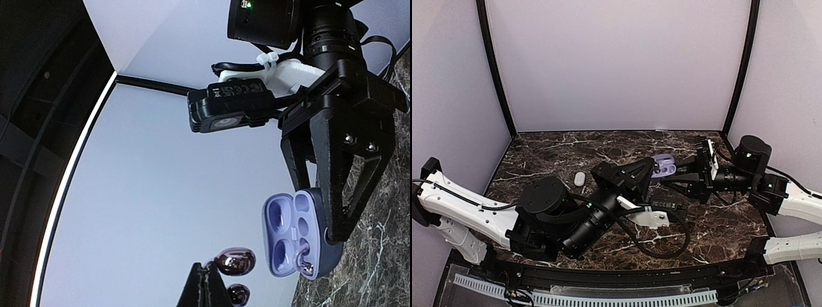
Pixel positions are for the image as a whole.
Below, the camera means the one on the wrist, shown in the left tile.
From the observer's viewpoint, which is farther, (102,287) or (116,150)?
(116,150)

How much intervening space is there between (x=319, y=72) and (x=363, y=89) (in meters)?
0.033

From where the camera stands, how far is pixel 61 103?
87.26 inches

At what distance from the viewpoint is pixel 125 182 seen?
79.8 centimetres

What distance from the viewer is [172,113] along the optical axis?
2.966 ft

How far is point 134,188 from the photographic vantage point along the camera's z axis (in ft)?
2.596

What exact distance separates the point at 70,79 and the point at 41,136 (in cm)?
80.3

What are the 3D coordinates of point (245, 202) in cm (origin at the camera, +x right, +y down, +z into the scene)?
(16.7, 17.5, 77.4)

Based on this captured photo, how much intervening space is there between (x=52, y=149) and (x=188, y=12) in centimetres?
244.2

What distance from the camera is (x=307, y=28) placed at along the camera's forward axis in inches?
6.06

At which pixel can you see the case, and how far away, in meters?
(298,233), 0.132 meters

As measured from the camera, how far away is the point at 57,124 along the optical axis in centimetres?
231.2

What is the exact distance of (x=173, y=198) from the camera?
2.561ft

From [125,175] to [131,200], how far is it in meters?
0.099

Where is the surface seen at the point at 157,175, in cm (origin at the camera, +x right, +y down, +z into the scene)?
(-15.8, 8.2, 81.0)

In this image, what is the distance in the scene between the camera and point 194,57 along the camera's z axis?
74.3 cm

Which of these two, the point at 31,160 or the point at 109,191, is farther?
the point at 31,160

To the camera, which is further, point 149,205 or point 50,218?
point 50,218
